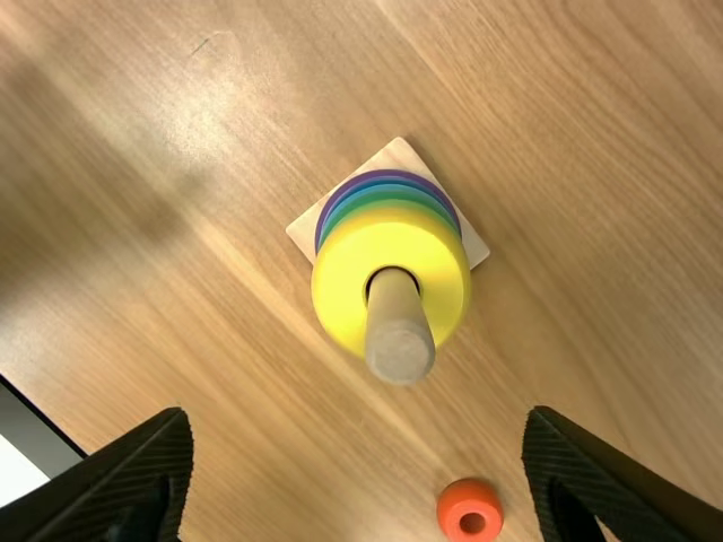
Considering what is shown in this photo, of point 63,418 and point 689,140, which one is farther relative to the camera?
point 63,418

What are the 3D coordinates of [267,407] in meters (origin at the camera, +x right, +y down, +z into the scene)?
(-0.058, 0.090, 0.294)

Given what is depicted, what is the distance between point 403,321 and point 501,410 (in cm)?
23.1

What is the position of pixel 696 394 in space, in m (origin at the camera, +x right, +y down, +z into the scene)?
(0.219, 0.078, 0.278)

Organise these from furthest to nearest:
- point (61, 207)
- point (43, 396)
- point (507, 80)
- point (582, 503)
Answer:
point (43, 396)
point (61, 207)
point (507, 80)
point (582, 503)

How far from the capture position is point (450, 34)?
9.46 inches

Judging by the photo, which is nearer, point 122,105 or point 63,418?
point 122,105

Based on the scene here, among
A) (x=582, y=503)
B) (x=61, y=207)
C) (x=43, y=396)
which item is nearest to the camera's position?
(x=582, y=503)

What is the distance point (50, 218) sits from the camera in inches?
10.77

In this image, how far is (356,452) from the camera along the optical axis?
0.978ft

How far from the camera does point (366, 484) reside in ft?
0.994

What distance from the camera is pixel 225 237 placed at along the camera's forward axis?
0.271m

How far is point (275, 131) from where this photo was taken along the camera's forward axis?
25.6 centimetres

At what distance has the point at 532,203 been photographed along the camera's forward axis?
25.8 centimetres

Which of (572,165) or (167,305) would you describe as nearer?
(572,165)

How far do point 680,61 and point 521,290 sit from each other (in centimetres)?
15.1

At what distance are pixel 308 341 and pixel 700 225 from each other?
0.246 m

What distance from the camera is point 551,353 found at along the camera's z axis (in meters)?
0.277

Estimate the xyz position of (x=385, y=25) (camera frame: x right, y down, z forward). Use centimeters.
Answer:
(1.7, -13.7, 24.1)

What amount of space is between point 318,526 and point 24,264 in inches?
10.52

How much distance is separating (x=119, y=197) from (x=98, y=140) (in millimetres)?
35

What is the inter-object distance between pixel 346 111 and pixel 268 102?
0.149 ft

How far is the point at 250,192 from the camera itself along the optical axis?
26.5 centimetres
